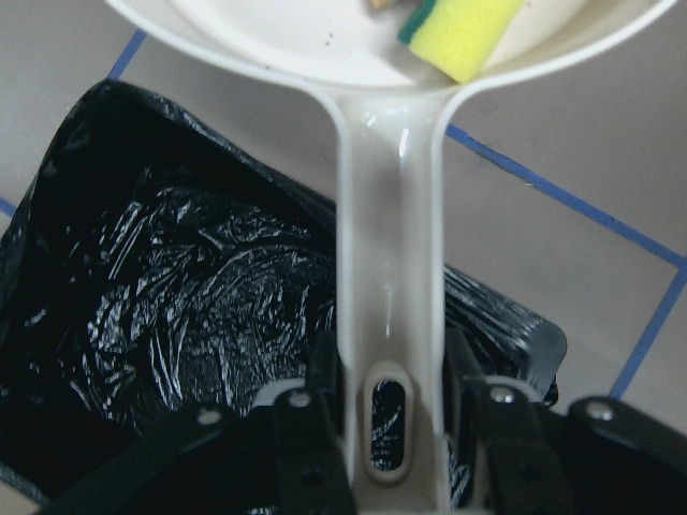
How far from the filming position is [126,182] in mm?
354

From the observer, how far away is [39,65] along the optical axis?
1.501 ft

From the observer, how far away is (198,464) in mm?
95

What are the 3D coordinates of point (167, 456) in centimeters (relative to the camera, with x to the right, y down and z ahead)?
(-3.3, 3.7, 9.2)

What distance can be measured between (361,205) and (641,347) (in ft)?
1.128

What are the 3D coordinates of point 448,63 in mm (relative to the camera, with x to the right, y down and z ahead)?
(32, -62, 161)

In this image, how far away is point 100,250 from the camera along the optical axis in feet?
1.157

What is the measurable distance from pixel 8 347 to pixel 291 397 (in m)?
0.329

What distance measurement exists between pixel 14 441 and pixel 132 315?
116mm

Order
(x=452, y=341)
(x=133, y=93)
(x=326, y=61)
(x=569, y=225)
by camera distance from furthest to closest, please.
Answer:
1. (x=569, y=225)
2. (x=133, y=93)
3. (x=326, y=61)
4. (x=452, y=341)

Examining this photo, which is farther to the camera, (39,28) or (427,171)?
(39,28)

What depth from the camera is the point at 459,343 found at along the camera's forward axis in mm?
141

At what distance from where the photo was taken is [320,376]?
0.414 feet

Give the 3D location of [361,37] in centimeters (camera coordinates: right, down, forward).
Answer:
(0.5, -7.9, 17.9)

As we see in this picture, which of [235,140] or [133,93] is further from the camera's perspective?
[235,140]

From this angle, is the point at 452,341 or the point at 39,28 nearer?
the point at 452,341

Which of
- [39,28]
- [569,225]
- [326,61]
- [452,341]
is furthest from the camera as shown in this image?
[39,28]

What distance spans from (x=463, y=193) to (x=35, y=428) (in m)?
0.367

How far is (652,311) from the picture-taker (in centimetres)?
39.7

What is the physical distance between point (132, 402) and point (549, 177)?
0.371 metres

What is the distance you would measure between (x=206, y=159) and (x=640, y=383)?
1.220ft

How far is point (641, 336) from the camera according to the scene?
39.4cm

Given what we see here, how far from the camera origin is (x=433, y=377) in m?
0.143
